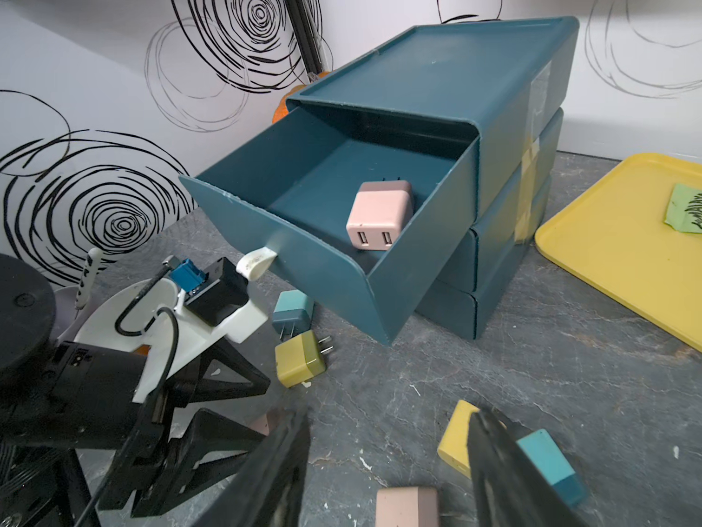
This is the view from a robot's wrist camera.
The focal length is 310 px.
Is the closest approach of the TCP's axis to the dusty pink cube-shaped plug located at (379, 217) within 28mm? (yes/no)
Yes.
how much further forward from fingertips to the dusty pink cube-shaped plug located at (379, 217)
Answer in a sentence.
I'd say 135mm.
